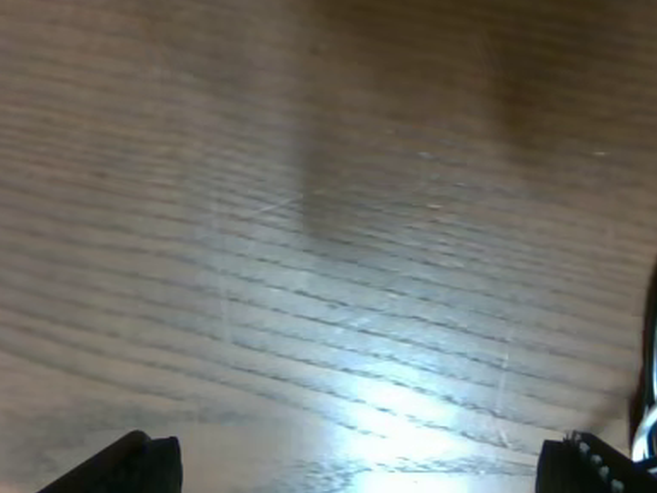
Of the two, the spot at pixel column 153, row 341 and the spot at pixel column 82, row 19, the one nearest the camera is the spot at pixel column 82, row 19.
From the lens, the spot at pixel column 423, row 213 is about 153 millimetres away.
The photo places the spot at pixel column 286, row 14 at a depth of 144 millimetres.
